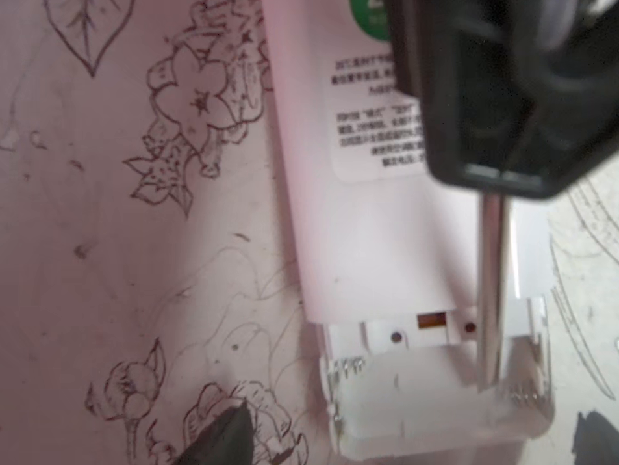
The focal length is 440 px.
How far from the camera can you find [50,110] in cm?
12.0

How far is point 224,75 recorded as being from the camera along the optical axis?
0.108m

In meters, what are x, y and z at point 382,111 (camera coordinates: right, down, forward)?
(0.014, -0.022, 0.083)

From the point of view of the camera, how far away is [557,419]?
0.343 ft

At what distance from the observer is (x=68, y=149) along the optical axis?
0.120 metres

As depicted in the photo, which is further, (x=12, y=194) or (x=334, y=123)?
(x=12, y=194)

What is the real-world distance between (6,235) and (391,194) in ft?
0.321

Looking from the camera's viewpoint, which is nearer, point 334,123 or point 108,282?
point 334,123

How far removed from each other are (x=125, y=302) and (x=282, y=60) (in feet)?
0.235

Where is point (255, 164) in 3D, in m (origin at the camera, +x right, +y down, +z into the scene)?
(-0.012, -0.016, 0.110)

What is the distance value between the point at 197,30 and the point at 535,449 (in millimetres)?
128

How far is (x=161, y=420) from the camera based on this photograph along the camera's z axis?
0.128 metres

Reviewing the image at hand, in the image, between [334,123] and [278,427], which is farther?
[278,427]

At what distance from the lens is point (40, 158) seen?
12.2cm

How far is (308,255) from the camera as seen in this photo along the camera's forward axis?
0.302 feet

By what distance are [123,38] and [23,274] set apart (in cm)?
6.0

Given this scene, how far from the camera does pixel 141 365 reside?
0.127m

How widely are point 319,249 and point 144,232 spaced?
50 millimetres

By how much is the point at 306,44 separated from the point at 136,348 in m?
0.084

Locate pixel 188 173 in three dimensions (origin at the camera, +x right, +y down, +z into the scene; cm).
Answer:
(-2.7, -1.4, 11.5)

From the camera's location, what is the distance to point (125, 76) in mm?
114
